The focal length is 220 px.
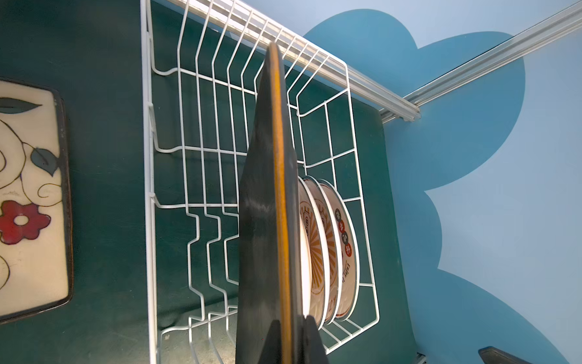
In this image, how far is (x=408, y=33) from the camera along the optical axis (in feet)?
1.572

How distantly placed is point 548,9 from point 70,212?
839 millimetres

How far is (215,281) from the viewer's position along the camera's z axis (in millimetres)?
314

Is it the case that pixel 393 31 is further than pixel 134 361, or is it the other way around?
pixel 393 31

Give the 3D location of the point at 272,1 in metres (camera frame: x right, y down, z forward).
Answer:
(-0.031, -0.273, 0.387)

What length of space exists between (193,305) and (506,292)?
69.8 cm

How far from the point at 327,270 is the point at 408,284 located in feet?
2.009

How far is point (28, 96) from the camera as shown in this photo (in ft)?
0.765

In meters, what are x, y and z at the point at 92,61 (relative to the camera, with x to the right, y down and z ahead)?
(-0.246, -0.138, 0.285)

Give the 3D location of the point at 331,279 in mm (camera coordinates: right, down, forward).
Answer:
(43, 98, 224)

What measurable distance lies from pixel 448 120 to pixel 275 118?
0.720 meters

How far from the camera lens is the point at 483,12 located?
45.2 centimetres

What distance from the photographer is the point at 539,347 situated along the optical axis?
458 millimetres

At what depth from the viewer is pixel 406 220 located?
69.2 cm

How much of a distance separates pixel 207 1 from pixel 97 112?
0.193 meters

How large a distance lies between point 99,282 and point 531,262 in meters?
0.806

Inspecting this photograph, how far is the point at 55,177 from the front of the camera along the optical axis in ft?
0.738

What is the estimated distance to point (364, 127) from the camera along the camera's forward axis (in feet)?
2.157

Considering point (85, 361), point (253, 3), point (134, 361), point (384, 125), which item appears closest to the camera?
point (85, 361)

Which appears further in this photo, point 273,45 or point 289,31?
point 289,31

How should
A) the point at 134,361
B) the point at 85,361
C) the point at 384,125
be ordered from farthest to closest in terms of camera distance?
the point at 384,125 > the point at 134,361 > the point at 85,361

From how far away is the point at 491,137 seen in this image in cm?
55.8

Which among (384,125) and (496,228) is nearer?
(496,228)
